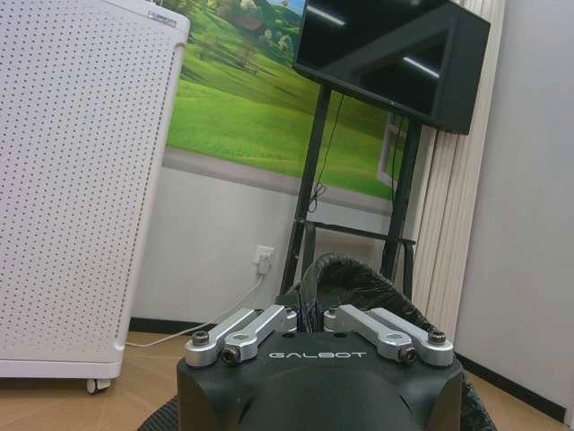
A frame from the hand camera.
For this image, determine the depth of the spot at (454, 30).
5.3 feet
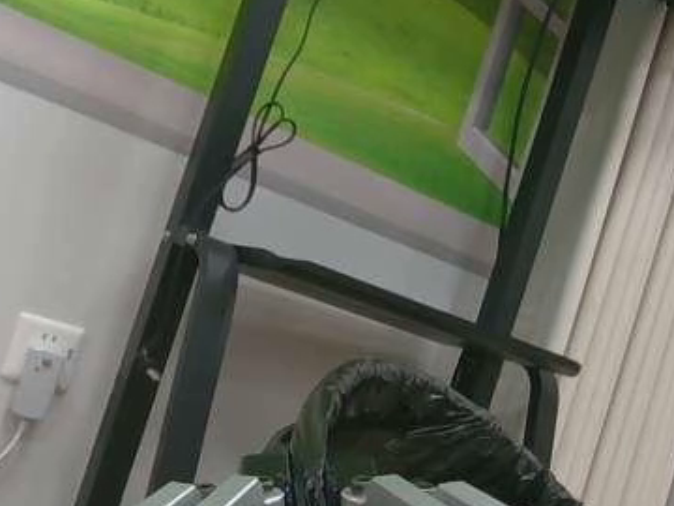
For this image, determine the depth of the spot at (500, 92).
4.1 feet
